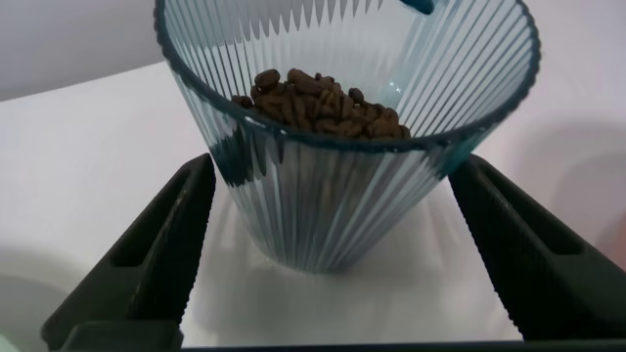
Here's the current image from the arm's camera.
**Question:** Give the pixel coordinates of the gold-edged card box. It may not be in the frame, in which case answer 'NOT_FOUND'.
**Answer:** NOT_FOUND

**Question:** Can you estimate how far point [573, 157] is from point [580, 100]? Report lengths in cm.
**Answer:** The actual distance between point [580, 100] and point [573, 157] is close to 5.4 centimeters.

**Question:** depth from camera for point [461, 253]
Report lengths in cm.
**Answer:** The z-distance from the camera to point [461, 253] is 15.3 centimeters.

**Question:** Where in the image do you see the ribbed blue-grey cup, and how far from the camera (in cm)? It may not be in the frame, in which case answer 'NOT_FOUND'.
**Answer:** [341, 147], 5.2 centimeters

